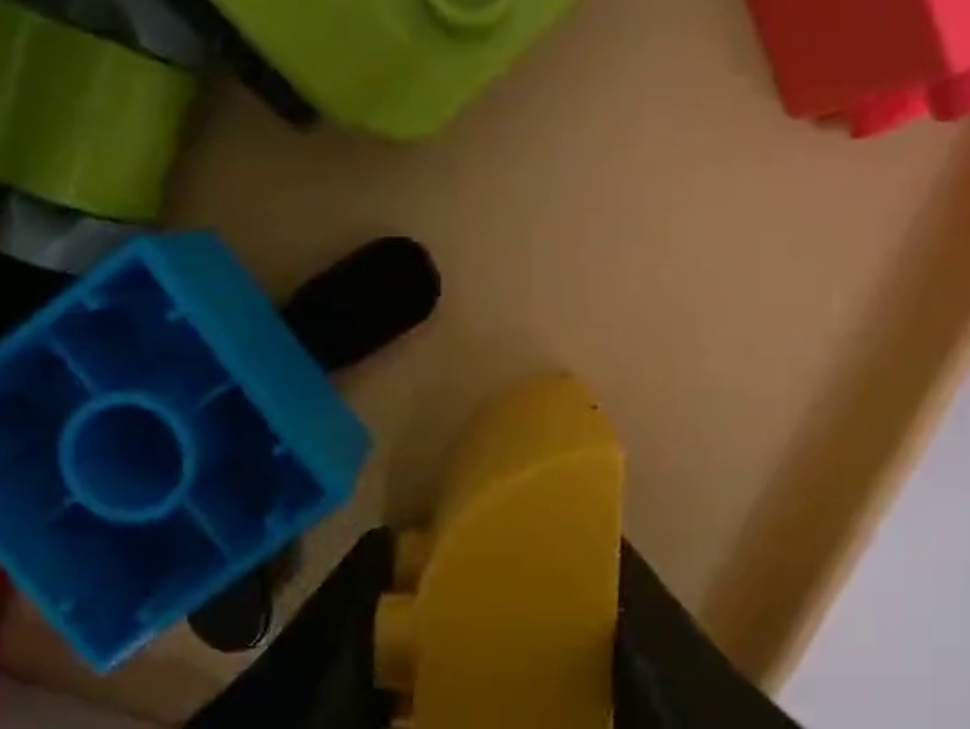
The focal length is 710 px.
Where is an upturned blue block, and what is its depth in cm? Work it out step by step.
Location: (130, 452)
Edge pixels: (36, 313), (239, 578)
Size in pixels = √((239 - 36)² + (578 - 313)²) = 334 px
Physical size ≈ 3.2 cm
Depth = focal length · physical size / size in pixels = 710 · 3.2 / 334 = 6.8 cm
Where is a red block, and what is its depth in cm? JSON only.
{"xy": [850, 13], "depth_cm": 7.3}
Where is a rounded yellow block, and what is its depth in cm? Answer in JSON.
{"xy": [525, 590], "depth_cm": 6.8}
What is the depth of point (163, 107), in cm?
7.6
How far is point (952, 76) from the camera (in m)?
0.07
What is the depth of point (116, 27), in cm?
7.2
